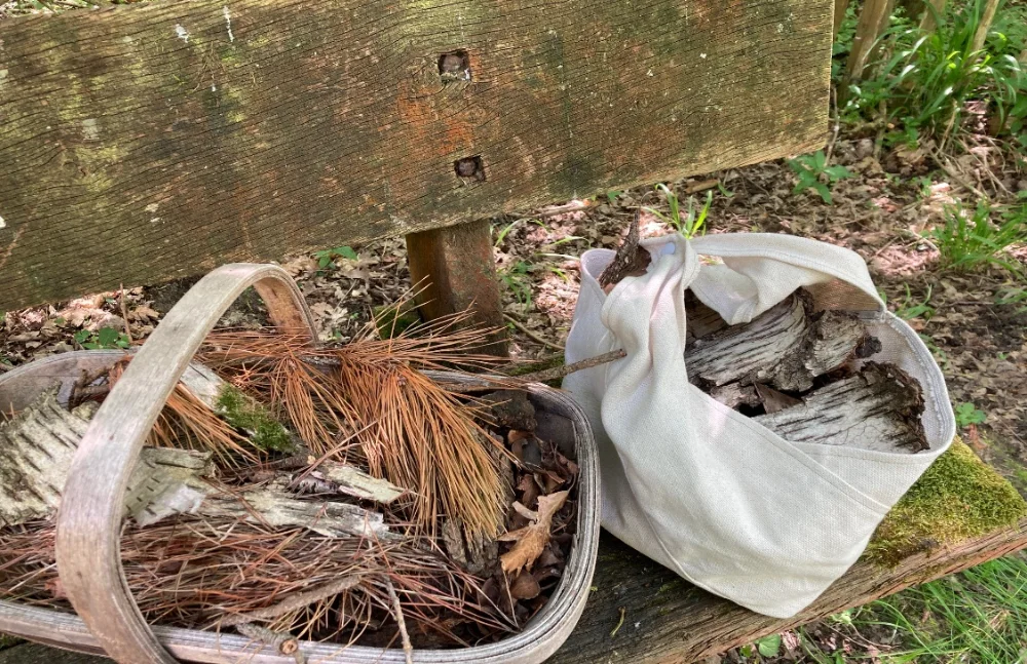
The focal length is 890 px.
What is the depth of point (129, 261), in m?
0.688
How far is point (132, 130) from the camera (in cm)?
64.4
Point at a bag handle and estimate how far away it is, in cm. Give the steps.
Pixel: (777, 274)
Endpoints: (646, 243), (872, 280)
Span in pixels = sqrt((872 - 646)**2 + (280 - 243)**2) = 229 px
Physical span ~ 18.0 cm
Depth = focal length * physical span / span in pixels = 890 * 18.0 / 229 = 70.0 cm
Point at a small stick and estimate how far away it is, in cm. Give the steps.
Pixel: (534, 376)
Endpoints: (446, 388), (624, 355)
Span in pixels = sqrt((624 - 446)**2 + (388 - 355)**2) = 181 px
Physical span ~ 14.3 cm
Depth = focal length * physical span / span in pixels = 890 * 14.3 / 181 = 70.3 cm
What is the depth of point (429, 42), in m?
0.667
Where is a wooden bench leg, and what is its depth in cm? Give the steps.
Pixel: (458, 277)
Endpoints: (431, 230), (505, 355)
Span in pixels = sqrt((505 - 431)**2 + (355 - 230)**2) = 145 px
Physical span ~ 13.4 cm
Depth = focal length * physical span / span in pixels = 890 * 13.4 / 145 = 82.2 cm
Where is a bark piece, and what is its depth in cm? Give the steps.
Pixel: (295, 513)
Endpoints: (204, 499), (387, 528)
Span in pixels = sqrt((387 - 204)**2 + (528 - 499)**2) = 185 px
Physical span ~ 12.5 cm
Depth = focal length * physical span / span in pixels = 890 * 12.5 / 185 = 60.1 cm
